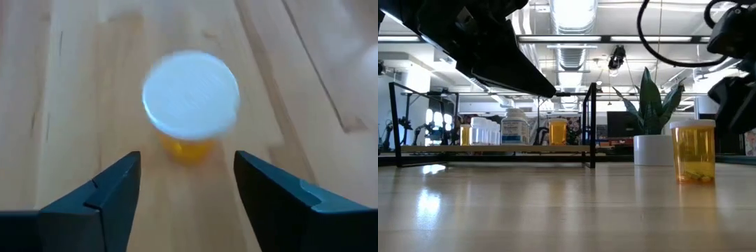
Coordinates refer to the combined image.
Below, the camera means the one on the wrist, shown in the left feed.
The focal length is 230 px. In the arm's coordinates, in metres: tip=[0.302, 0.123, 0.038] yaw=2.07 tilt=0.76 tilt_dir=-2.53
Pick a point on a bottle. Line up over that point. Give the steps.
Bottle: pixel (190, 98)
Going straight down, the gripper lands at: (195, 182)
Offset right in the image ≈ 0.000 m
Offset up in the image ≈ 0.026 m
Image right, in the arm's axes = (cos(yaw), sin(yaw)) = (cos(2.07), sin(2.07)) = (-0.479, 0.878)
Image up, in the arm's axes = (-sin(yaw), cos(yaw)) = (-0.878, -0.479)
Move = offset right × image right + offset up × image up = 0.000 × (-0.479, 0.878) + 0.026 × (-0.878, -0.479) = (-0.023, -0.012) m
New position = tip + move = (0.302, 0.123) + (-0.023, -0.012) = (0.279, 0.111) m
Length of the move = √((-0.023)² + (-0.012)²) = 0.026 m
Lined up before the move (within 0.02 m)? 0.026 ≥ 0.02, so no
